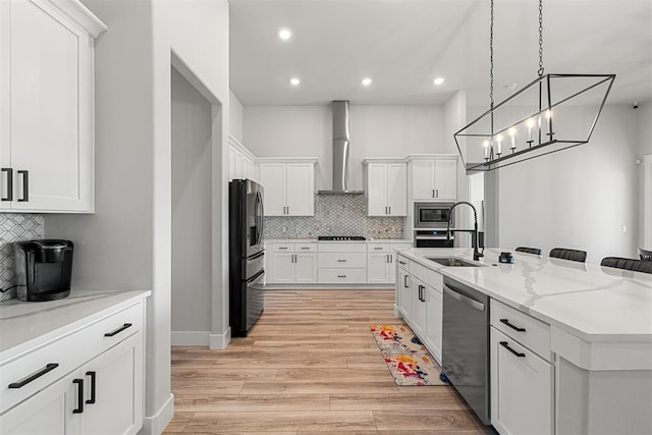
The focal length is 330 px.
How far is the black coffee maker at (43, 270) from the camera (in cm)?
150.9
